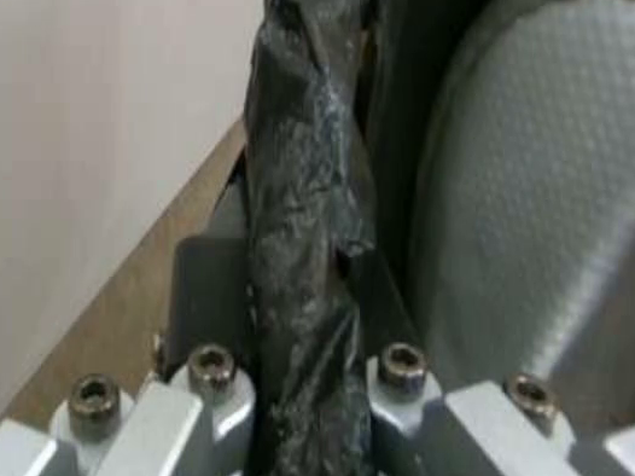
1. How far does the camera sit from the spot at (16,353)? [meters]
0.463
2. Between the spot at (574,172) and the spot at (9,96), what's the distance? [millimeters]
283
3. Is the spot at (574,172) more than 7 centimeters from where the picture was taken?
yes
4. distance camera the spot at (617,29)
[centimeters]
15.8
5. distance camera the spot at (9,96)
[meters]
0.309
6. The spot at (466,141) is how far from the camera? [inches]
7.2
